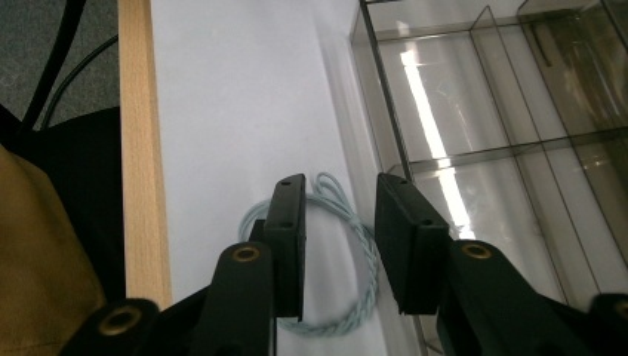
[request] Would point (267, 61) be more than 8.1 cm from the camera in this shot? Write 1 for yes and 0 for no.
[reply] 1
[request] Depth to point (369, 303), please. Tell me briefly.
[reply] The camera depth at point (369, 303) is 13.3 cm.
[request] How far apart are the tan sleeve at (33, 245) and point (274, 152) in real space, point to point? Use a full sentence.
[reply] Measured point to point, the tan sleeve at (33, 245) and point (274, 152) are 15.8 cm apart.
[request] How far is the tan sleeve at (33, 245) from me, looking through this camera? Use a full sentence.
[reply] Seen from the camera, the tan sleeve at (33, 245) lies at a depth of 18.6 cm.
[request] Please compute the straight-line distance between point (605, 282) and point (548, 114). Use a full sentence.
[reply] Taking depth into account, point (605, 282) and point (548, 114) are 8.3 cm apart.
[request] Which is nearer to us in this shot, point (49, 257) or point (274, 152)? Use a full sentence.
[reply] Point (49, 257) and point (274, 152) differ in depth, and the closer of them is point (274, 152).
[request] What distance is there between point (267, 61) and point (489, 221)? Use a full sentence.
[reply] A string stretched from point (267, 61) to point (489, 221) would measure 13.1 cm.
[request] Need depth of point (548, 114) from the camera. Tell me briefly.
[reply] The depth of point (548, 114) is 16.6 cm.
